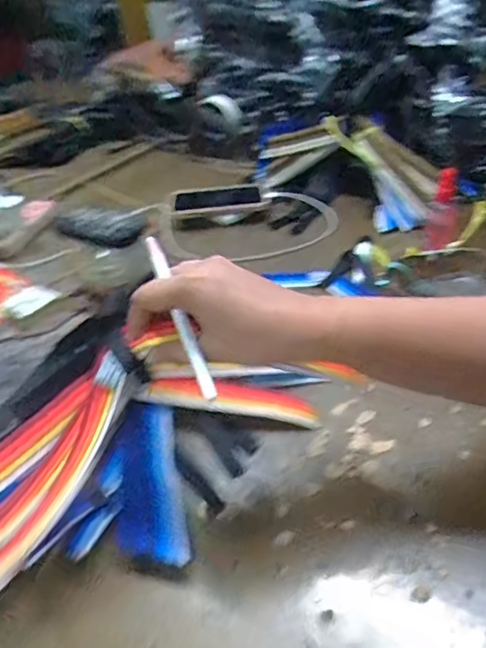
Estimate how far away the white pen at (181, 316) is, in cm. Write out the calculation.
Opposite edges: (149, 236), (212, 400)
Physical size parallel to the image plane ≈ 11.5 cm
Apparent size = √((212 - 149)² + (400 - 236)²) = 176 px
Focal length ≈ 510 px
Depth = focal length · physical size / apparent size = 510 · 11.5 / 176 = 33.3 cm
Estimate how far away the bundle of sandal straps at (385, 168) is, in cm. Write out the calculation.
Opposite edges: (265, 141), (429, 209)
Physical size parallel to the image plane ≈ 27.6 cm
Apparent size = √((429 - 265)² + (209 - 141)²) = 178 px
Depth = focal length · physical size / apparent size = 510 · 27.6 / 178 = 79.1 cm
